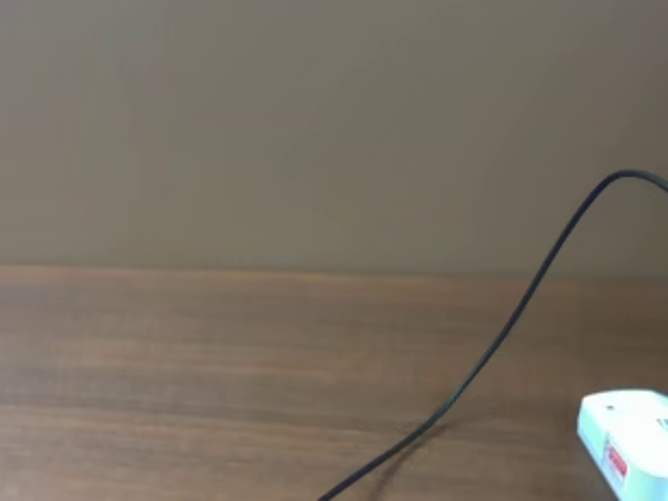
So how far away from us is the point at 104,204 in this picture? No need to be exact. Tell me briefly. Measured from the camera, the point at 104,204 is 0.65 metres away.
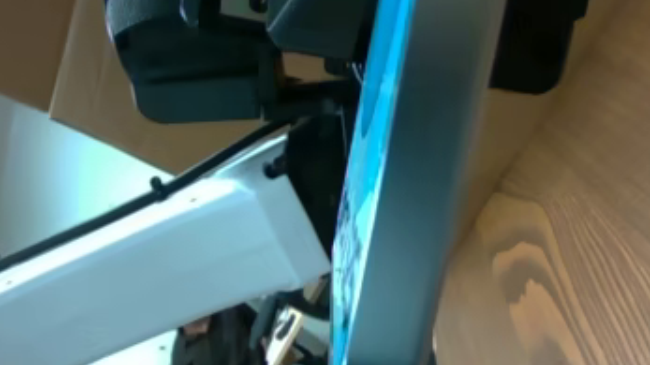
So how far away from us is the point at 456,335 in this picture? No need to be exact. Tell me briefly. Measured from the camera, the point at 456,335 is 0.75 metres away.
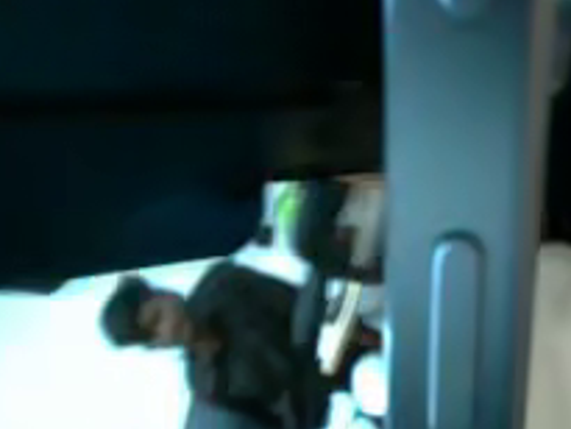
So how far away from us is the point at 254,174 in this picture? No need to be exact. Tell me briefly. Measured from the camera, the point at 254,174 is 0.12 metres away.
